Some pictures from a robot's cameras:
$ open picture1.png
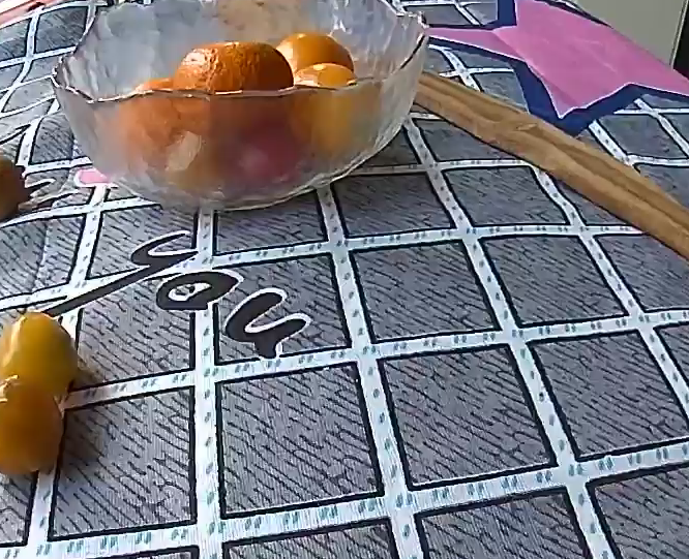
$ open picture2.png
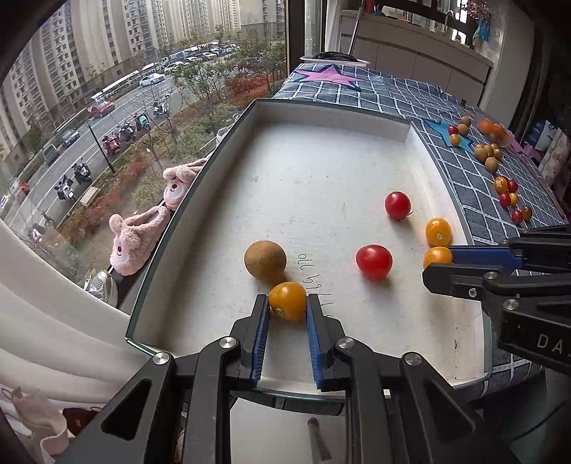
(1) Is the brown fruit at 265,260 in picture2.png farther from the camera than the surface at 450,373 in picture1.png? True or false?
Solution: False.
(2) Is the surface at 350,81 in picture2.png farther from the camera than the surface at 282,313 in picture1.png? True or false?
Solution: True.
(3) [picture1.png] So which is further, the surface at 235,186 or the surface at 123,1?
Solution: surface at 123,1
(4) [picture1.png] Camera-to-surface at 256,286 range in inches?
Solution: 6.9
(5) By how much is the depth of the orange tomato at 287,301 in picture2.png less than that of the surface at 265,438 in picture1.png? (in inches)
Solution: 0.9
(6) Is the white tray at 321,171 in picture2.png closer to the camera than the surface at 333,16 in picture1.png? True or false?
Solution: True.
